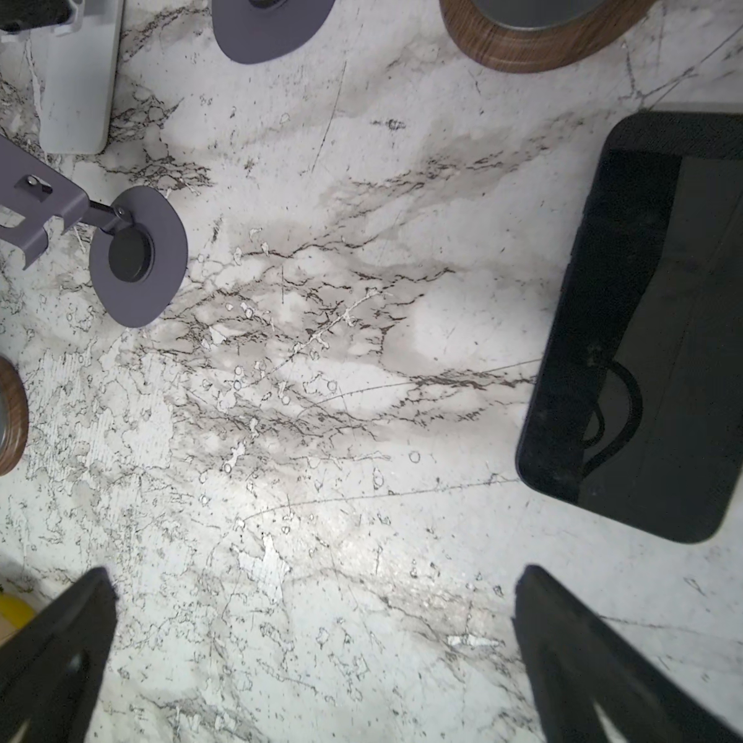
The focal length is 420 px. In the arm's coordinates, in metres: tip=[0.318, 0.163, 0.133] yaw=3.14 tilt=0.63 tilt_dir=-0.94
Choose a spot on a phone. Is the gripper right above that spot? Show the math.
Phone: pixel (711, 205)
Where the gripper would land: (405, 471)
Error right in the picture ≈ 0.115 m
Error up in the picture ≈ 0.103 m
Picture right, in the arm's axes = (cos(yaw), sin(yaw)) = (cos(3.14), sin(3.14)) = (-1.000, 0.002)
Picture up, in the arm's axes = (-sin(yaw), cos(yaw)) = (-0.002, -1.000)
Move = error right × picture right + error up × picture up = 0.115 × (-1.000, 0.002) + 0.103 × (-0.002, -1.000) = (-0.115, -0.103) m
Target = tip + move = (0.318, 0.163) + (-0.115, -0.103) = (0.203, 0.060) m
Length of the move = √((-0.115)² + (-0.103)²) = 0.154 m
Lined up (within 0.02 m)? 0.154 ≥ 0.02, so no
